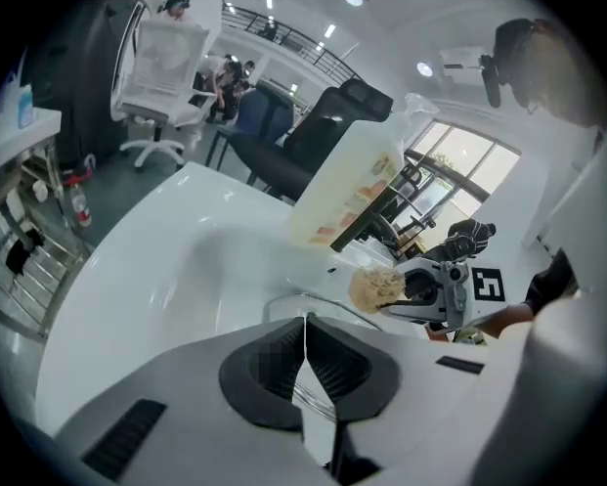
- Please tell me the depth of the scrubber at <376, 286> as seen from the camera. Reply in plain English.
- 0.168 metres or so.
- Please tell me the depth of the surface at <191, 231> as seen from the camera. Reply in plain English.
- 0.162 metres or so.
- Please tell me the depth of the bottle at <352, 186> as seen from the camera. Reply in plain English.
- 0.192 metres or so.
- Please tell me the depth of the surface at <421, 275> as seen from the camera. Reply in plain English.
- 0.193 metres or so.
- Please tell me the depth of the surface at <188, 263> as seen from the camera. Reply in plain English.
- 0.140 metres or so.
- Please tell me the depth of the surface at <436, 235> as seen from the camera. Reply in plain English.
- 2.892 metres or so.
- How much distance separates the camera from the surface at <205, 195>? Reply in plain English.
- Estimated at 0.211 metres.
